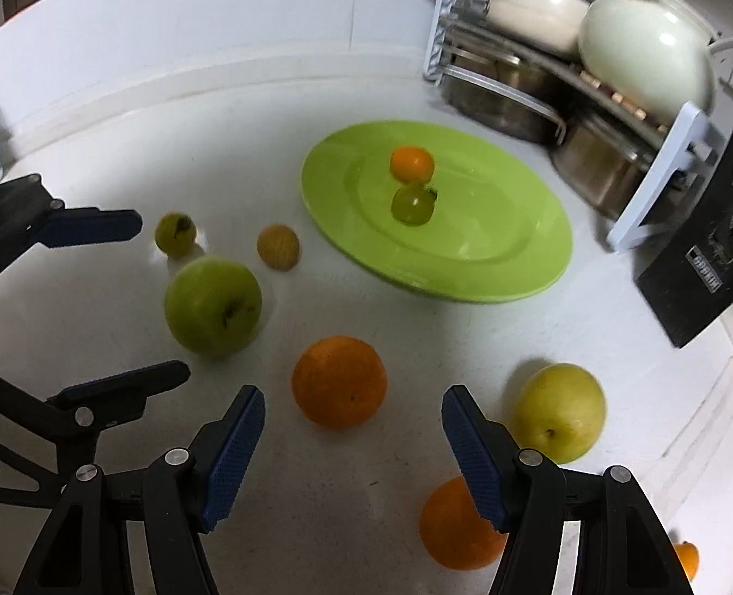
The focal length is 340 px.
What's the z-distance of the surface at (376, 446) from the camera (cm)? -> 15 cm.
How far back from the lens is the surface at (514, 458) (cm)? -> 7 cm.
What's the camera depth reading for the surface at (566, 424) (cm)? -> 12 cm.
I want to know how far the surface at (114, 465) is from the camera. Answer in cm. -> 12 cm.
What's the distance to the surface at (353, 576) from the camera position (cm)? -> 11 cm.
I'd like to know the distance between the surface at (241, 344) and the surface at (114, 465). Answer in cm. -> 10 cm.
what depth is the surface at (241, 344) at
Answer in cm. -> 16 cm.
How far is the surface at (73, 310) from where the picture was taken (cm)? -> 16 cm.
